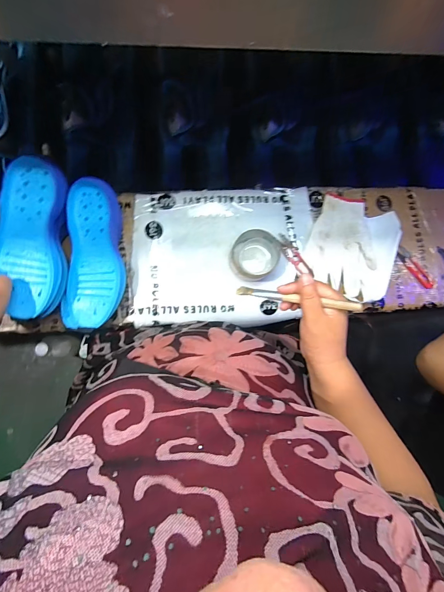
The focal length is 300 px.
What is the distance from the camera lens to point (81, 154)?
0.59 meters

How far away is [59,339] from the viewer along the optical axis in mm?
1087

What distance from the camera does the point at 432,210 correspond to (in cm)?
63.3

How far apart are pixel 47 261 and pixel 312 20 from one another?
2.523 ft

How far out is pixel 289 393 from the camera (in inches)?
14.90

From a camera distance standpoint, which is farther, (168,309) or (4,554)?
(168,309)

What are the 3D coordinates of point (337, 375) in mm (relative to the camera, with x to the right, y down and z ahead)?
(140, 97, 371)

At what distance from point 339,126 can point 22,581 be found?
0.80 metres

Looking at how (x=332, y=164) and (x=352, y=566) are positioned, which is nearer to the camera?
(x=352, y=566)

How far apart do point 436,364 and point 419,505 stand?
0.25 meters

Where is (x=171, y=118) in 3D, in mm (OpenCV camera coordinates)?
(-99, -345, 593)

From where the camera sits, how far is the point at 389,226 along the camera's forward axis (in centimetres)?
58.8

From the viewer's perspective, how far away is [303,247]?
584mm

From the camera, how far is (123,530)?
0.554ft

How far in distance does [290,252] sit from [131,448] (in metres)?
0.45

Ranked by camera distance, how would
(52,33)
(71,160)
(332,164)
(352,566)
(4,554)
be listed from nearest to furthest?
(4,554), (352,566), (52,33), (71,160), (332,164)

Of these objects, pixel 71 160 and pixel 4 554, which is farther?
pixel 71 160

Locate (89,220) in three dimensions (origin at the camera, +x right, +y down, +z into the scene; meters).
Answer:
(-0.216, -0.122, 0.497)

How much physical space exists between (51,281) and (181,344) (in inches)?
9.39

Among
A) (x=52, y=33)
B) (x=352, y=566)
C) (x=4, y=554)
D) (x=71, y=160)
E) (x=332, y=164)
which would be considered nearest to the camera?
(x=4, y=554)

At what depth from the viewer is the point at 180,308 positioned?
1.797 ft

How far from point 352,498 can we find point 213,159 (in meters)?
0.60

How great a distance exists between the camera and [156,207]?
0.56m
